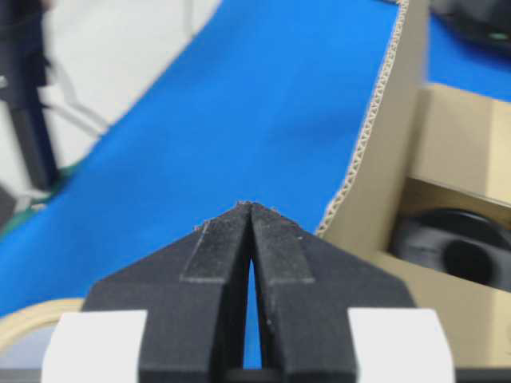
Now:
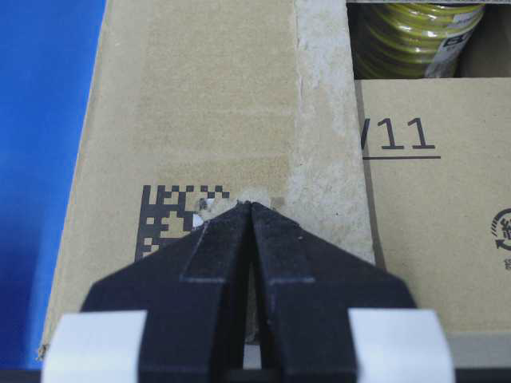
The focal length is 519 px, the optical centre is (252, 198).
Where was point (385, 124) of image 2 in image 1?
out of view
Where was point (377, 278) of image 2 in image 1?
on the gripper
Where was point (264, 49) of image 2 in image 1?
out of view
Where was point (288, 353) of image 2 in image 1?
on the gripper
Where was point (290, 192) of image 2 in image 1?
out of view
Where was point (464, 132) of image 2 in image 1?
out of view
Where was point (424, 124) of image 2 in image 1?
out of view
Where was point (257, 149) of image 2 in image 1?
out of view
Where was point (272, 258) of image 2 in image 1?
on the gripper
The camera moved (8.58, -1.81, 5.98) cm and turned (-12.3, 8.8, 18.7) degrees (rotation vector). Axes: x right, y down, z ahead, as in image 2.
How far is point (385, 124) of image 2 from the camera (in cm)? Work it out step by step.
In image 1: out of view, so can't triangulate
Estimated depth ~ 18.9 cm
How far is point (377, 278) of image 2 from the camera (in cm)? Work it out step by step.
In image 1: it moves with the camera, so can't triangulate
Estimated depth ~ 9.8 cm
